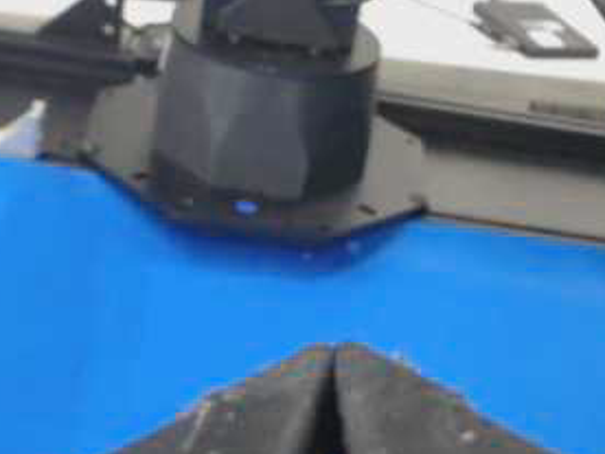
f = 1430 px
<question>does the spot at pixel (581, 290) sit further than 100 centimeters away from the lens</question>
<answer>No</answer>
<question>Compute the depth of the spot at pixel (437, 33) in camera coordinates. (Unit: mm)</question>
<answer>1122 millimeters</answer>
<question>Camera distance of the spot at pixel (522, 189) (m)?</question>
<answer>0.861 meters</answer>
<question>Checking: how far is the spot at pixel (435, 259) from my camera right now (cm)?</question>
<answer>71.8 centimeters</answer>
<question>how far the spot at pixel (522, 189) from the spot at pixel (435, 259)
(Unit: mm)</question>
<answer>162 millimeters</answer>
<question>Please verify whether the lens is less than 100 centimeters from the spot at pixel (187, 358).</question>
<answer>Yes</answer>
